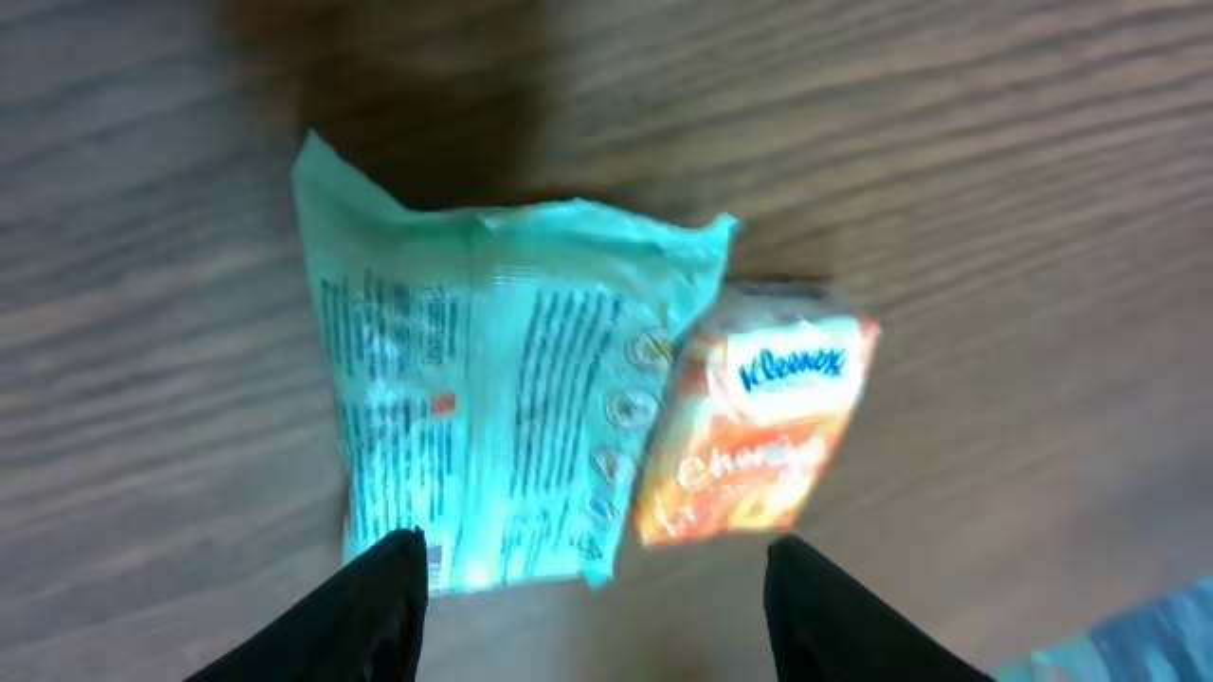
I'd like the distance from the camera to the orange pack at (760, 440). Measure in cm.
About 15.8 cm
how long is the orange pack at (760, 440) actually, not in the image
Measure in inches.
About 3.0 in
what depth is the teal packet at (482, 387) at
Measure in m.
About 0.124 m
